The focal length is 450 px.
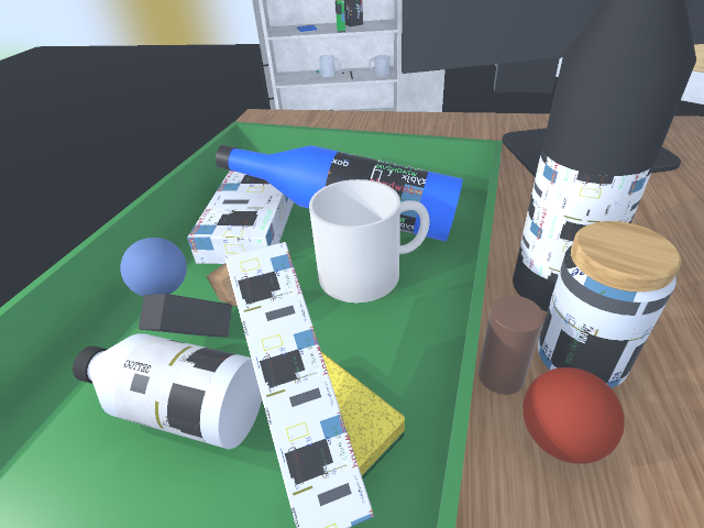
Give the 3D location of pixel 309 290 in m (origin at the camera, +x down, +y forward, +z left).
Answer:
(0.030, 0.495, 0.046)

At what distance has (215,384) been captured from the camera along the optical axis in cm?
32.4

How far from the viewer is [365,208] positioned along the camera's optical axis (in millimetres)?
504

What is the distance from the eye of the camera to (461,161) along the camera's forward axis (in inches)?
24.40

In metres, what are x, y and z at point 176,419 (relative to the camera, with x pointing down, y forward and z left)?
(0.113, 0.327, 0.127)

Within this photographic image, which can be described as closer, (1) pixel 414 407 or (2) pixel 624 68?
(2) pixel 624 68

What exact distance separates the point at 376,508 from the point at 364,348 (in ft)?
0.476

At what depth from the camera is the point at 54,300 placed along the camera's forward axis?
0.433 metres

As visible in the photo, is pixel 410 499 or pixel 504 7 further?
pixel 504 7

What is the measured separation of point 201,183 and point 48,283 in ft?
0.833

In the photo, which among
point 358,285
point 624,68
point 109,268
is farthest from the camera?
point 109,268

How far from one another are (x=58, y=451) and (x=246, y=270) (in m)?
0.221

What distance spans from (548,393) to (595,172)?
6.93 inches

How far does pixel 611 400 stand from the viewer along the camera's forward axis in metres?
0.306

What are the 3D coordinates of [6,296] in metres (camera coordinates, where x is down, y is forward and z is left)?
(0.128, 1.784, 1.369)

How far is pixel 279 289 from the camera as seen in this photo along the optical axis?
320 mm

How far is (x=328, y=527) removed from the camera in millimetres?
264

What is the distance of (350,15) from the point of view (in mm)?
2117

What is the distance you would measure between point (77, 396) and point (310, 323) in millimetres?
247

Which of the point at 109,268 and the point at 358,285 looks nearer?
the point at 358,285

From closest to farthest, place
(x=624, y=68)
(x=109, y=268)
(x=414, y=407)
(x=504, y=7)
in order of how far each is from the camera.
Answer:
1. (x=624, y=68)
2. (x=414, y=407)
3. (x=109, y=268)
4. (x=504, y=7)

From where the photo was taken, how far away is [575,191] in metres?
0.372

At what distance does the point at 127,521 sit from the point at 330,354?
0.654 ft
